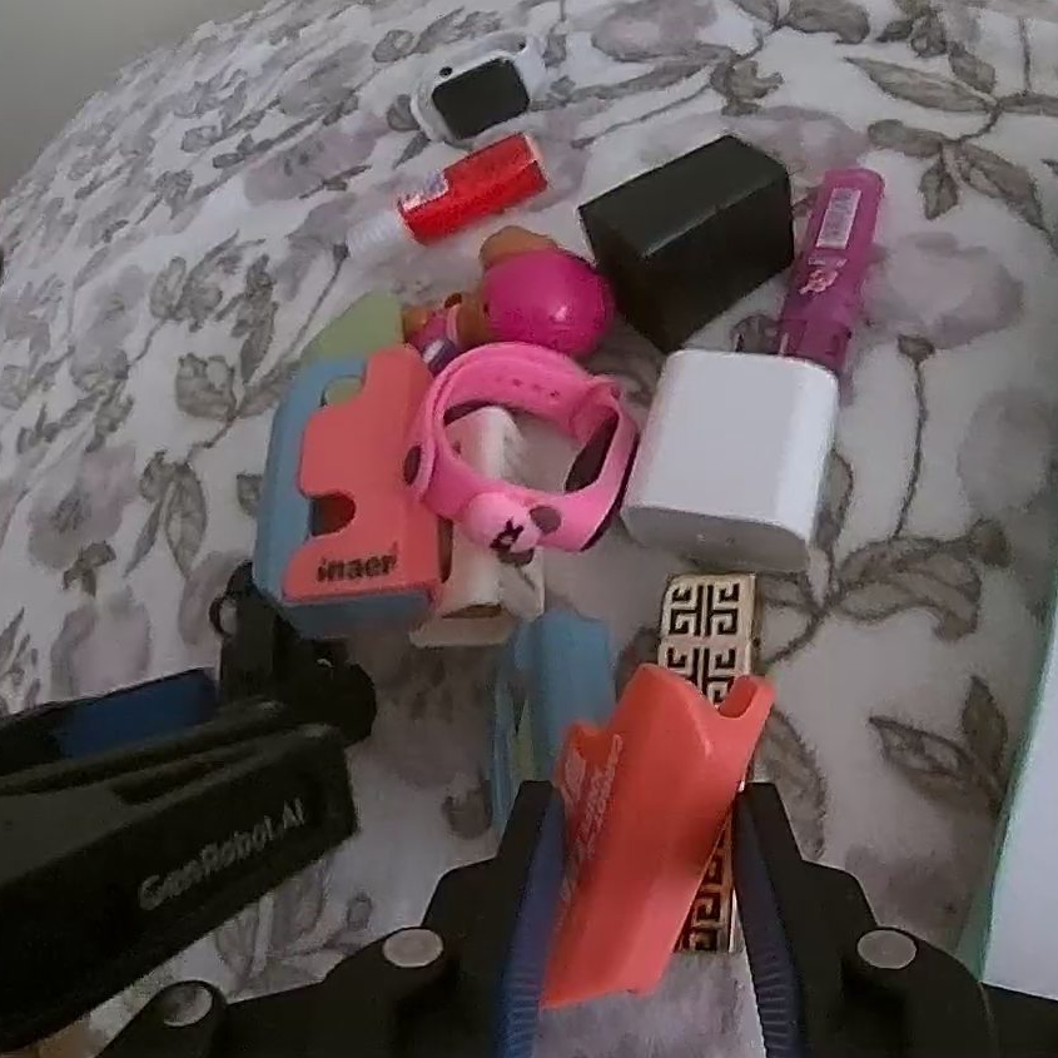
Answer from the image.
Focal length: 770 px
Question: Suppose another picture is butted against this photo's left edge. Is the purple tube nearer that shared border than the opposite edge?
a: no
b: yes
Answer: a

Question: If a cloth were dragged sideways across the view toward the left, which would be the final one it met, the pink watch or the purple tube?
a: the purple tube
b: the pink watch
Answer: b

